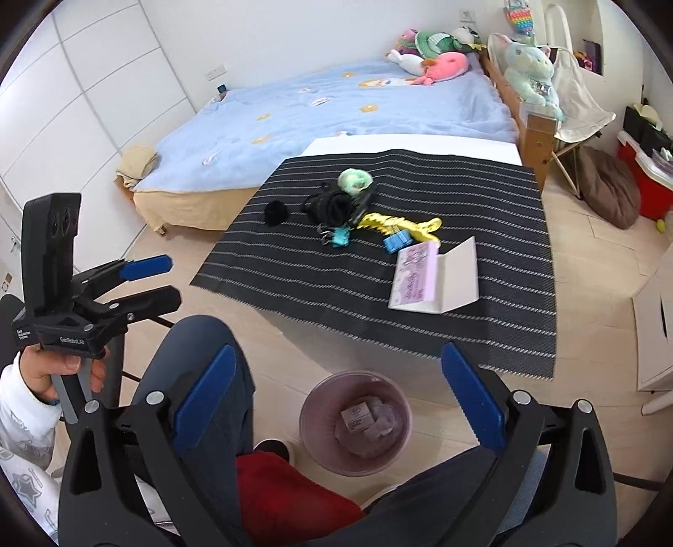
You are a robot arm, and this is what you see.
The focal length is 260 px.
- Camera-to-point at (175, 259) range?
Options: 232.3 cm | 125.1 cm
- 125.1 cm
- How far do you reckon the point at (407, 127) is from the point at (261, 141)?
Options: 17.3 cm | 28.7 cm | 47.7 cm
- 47.7 cm
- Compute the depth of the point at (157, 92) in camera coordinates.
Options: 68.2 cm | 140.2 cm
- 140.2 cm
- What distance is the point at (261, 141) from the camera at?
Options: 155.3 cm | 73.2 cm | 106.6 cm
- 73.2 cm
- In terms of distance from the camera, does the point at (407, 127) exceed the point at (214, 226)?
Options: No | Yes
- No
